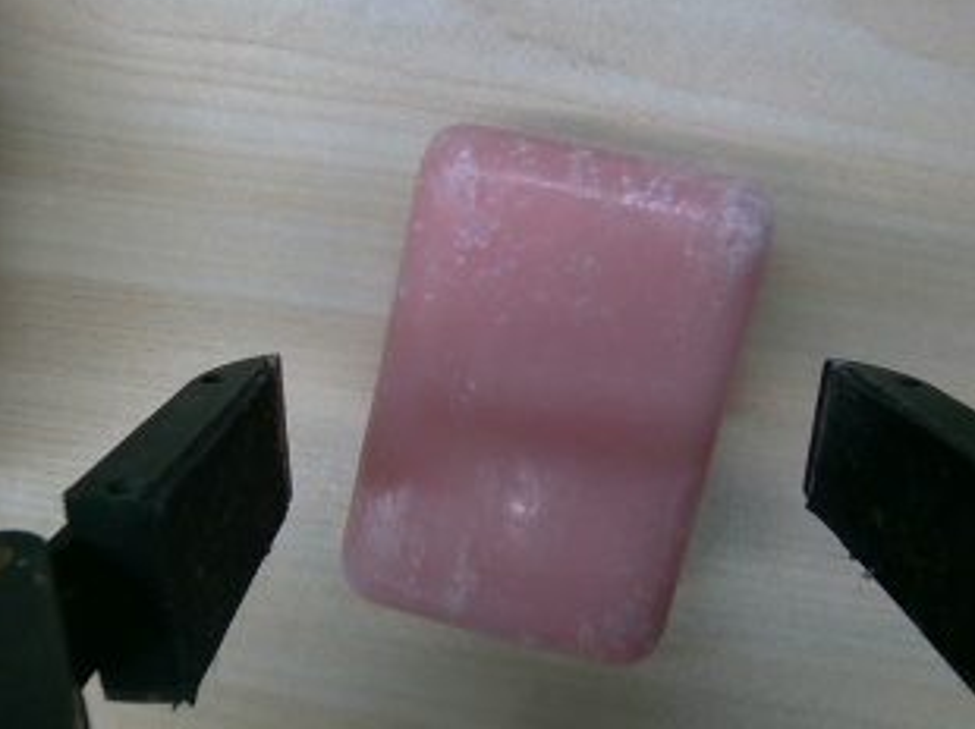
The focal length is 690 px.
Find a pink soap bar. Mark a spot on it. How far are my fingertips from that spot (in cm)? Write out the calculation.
Where the fingertips would meet: pixel (540, 391), depth ≈ 11.2 cm
Pink soap bar: pixel (586, 249), depth ≈ 7.9 cm
Ahead = object depth - fingertip depth = 7.9 - 11.2 = -3.3 cm
Right of the fingertips ≈ 0.3 cm
Down from the fingertips ≈ -1.8 cm
Total distance = √(ahead² + right² + down²) = √((-3.3)² + 0.3² + (-1.8)²) = 3.8 cm
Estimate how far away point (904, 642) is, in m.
0.125
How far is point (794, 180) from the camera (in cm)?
11.9
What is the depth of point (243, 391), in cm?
8.5
